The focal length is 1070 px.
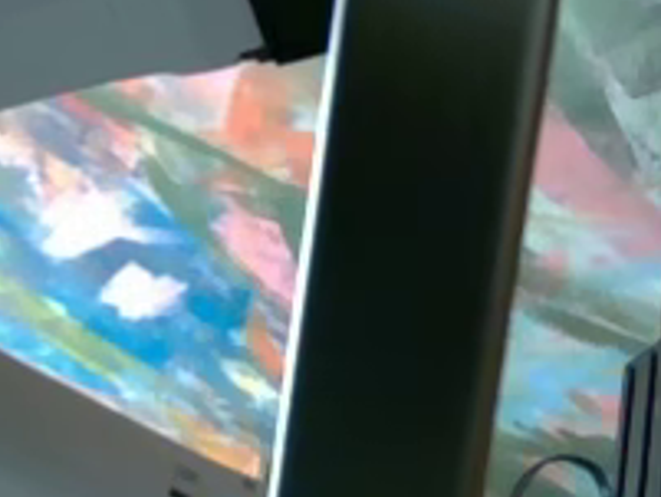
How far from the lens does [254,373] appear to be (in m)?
1.456

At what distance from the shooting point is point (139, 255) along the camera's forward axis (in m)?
1.309

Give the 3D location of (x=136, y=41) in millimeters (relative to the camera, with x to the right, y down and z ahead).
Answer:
(-44, -48, 253)

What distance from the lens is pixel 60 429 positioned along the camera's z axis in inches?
13.61

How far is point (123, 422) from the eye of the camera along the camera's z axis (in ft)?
1.180

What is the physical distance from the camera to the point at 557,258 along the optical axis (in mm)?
1089

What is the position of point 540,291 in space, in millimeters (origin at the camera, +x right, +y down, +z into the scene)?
(229, 47, 1143)

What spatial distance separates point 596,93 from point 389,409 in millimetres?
878

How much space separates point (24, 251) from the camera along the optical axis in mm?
1373

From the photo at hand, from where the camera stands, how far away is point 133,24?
0.251 metres

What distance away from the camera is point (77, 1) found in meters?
0.251

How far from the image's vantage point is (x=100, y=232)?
129.4cm

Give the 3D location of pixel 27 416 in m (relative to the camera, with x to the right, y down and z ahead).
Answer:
(-0.095, 0.053, 0.343)

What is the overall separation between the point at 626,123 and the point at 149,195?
54.6cm
